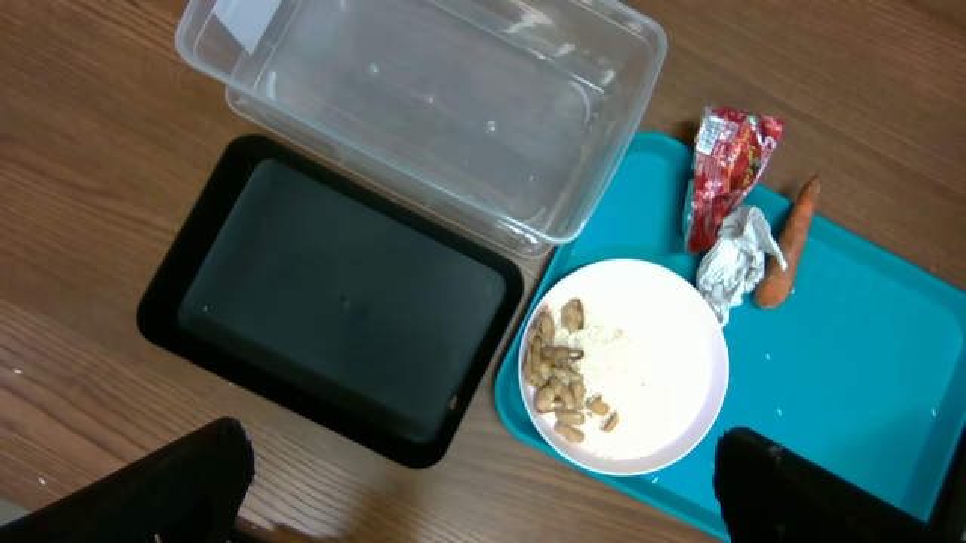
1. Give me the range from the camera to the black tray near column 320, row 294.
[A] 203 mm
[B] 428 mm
B
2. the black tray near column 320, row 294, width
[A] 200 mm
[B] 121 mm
A
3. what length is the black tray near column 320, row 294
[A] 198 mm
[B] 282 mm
B
